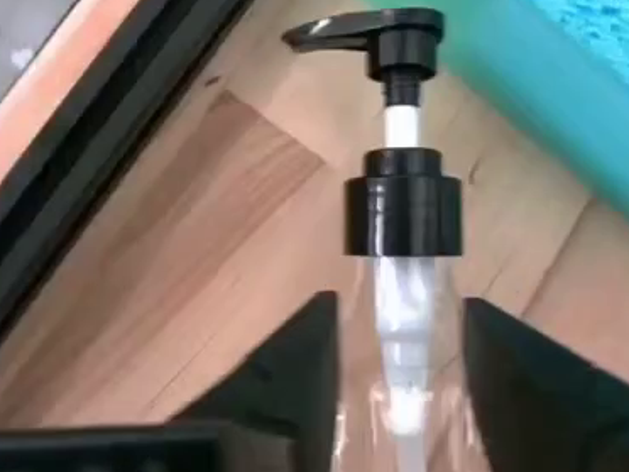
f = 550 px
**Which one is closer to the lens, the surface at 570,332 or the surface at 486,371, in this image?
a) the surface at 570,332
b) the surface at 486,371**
b

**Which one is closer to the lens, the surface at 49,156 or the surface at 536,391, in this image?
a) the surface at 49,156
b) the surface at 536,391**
b

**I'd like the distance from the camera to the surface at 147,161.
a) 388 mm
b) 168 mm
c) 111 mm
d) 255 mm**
b

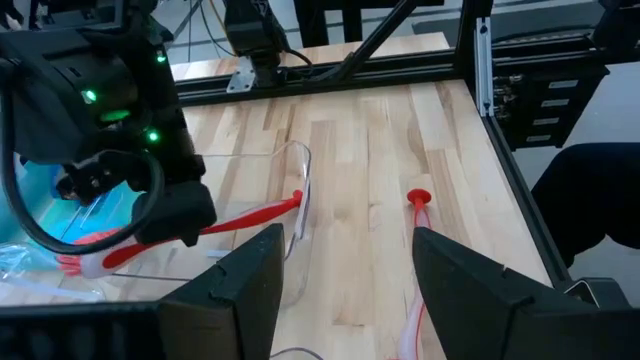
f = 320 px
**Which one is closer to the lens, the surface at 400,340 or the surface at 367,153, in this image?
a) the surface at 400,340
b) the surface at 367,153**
a

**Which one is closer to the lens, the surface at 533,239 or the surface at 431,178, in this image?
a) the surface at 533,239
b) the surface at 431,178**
a

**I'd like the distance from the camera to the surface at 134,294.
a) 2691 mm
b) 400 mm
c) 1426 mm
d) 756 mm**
b

